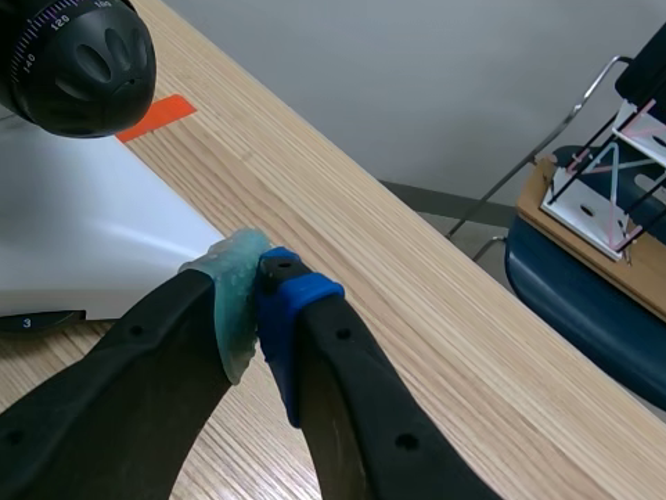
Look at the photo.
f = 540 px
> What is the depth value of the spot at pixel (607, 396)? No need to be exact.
I'd estimate 0.35 m.
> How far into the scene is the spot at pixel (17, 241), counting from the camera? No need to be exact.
Its depth is about 0.21 m.
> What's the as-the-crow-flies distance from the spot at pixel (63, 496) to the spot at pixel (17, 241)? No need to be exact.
roughly 0.17 m
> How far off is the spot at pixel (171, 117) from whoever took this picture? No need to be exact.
0.36 m from the camera.
